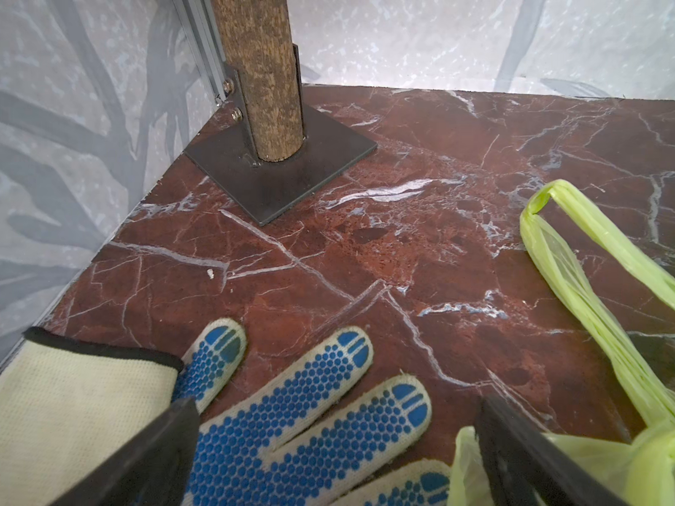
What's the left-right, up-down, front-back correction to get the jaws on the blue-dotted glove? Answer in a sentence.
Using the gripper's own axes, the move from the fingertips to the blue-dotted glove is 36mm left, 57mm down and 16mm forward.
